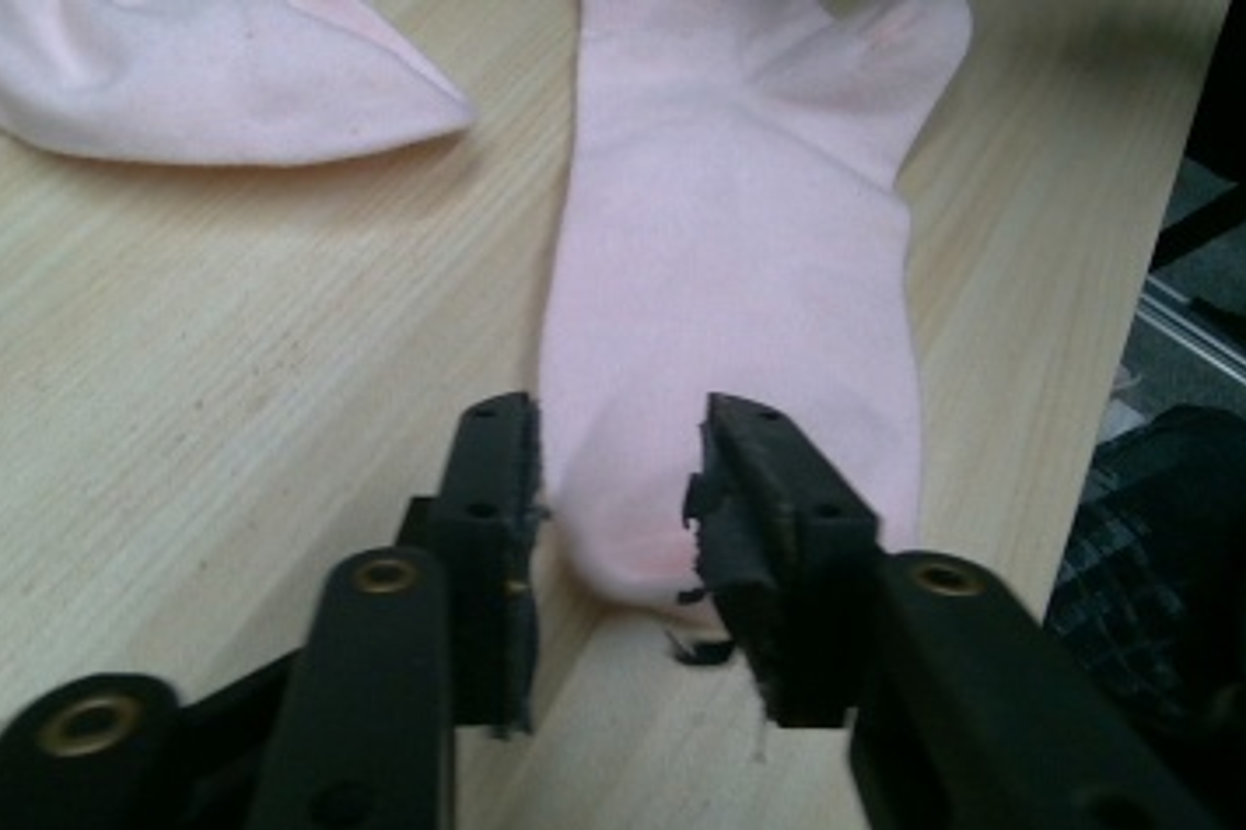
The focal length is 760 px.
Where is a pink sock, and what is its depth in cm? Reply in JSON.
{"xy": [757, 99], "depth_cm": 19.1}
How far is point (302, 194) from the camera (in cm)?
15.7
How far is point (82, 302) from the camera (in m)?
0.138
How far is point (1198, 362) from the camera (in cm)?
98.2
